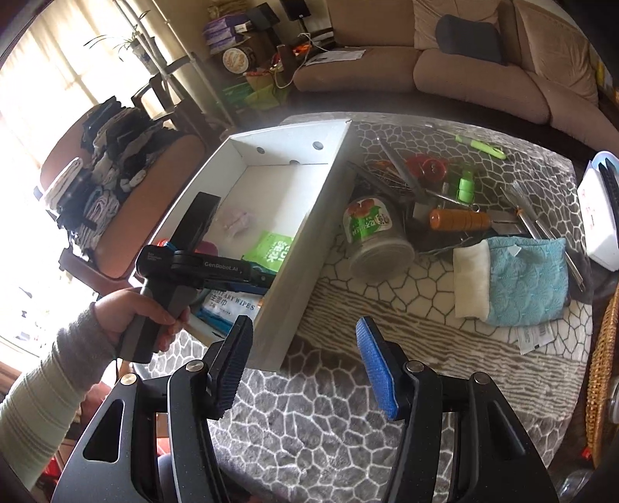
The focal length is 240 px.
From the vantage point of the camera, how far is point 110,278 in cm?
70.1

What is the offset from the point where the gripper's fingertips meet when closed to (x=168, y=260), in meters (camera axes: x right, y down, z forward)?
(-0.138, -0.032, 0.083)

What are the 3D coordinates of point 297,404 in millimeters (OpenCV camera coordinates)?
(-9, 193, 269)

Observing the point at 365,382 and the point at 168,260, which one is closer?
the point at 168,260

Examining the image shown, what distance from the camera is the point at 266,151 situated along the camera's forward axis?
49.3 cm

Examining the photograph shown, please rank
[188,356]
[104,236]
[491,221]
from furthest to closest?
[104,236] → [188,356] → [491,221]

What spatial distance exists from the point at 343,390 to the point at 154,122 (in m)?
1.247

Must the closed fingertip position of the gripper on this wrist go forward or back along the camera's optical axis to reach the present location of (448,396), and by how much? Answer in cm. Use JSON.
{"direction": "back", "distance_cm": 6.1}

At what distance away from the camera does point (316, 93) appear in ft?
3.243

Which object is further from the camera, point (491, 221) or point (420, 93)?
point (420, 93)

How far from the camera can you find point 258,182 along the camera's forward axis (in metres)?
0.517

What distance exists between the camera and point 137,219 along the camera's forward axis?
772 mm

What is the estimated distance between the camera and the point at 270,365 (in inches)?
10.74

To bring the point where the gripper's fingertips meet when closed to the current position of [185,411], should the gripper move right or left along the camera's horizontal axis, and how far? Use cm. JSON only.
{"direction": "left", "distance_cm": 4.1}

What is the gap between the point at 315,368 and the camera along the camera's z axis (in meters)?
0.288

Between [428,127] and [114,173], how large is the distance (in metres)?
1.203

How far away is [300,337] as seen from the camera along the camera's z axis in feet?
1.037

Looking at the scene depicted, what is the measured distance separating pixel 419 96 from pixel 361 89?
0.264 meters

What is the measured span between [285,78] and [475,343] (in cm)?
140.0

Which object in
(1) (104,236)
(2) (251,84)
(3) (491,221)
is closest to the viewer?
(3) (491,221)

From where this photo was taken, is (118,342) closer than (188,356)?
Yes

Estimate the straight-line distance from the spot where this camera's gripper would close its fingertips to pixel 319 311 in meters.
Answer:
0.203

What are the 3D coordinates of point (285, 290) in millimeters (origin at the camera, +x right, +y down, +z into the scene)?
(-21, 38, 265)

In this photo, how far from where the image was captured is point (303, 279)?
11.83 inches

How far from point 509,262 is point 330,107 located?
1.116m

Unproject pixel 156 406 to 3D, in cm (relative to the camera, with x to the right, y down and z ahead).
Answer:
(-5.9, 6.0, 6.7)

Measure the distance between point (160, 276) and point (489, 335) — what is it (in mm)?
397
